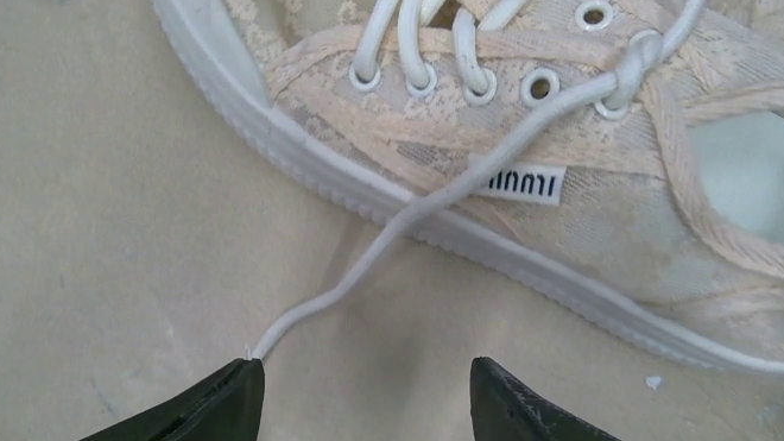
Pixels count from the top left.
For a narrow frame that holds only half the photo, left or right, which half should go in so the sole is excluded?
right

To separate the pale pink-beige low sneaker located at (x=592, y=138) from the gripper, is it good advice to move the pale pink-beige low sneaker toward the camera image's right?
yes

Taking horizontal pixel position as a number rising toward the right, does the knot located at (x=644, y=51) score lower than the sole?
no

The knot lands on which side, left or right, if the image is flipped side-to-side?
left

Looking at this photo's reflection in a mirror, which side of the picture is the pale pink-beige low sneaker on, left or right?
left

